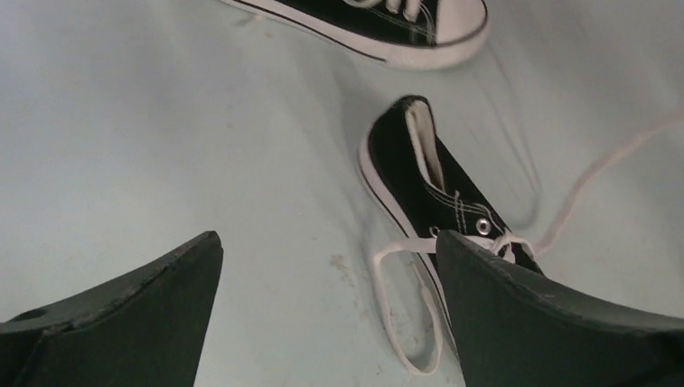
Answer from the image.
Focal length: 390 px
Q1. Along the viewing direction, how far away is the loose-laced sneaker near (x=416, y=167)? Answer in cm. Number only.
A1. 25.8

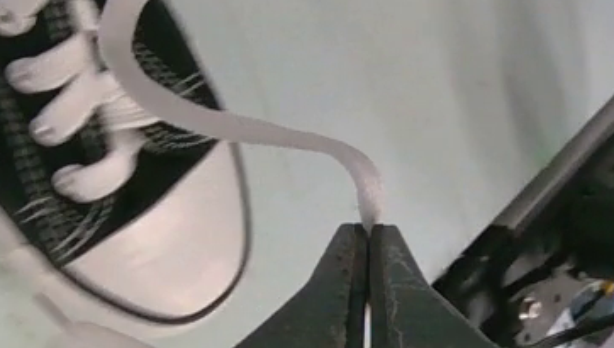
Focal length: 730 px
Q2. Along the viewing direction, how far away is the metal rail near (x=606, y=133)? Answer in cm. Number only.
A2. 51.0

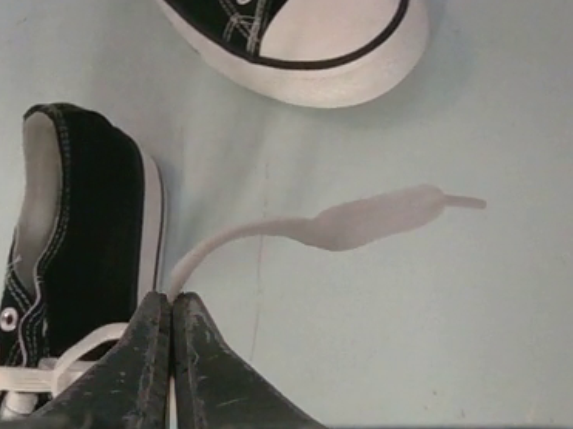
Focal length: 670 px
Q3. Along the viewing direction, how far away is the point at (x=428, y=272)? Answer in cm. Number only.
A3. 29.4

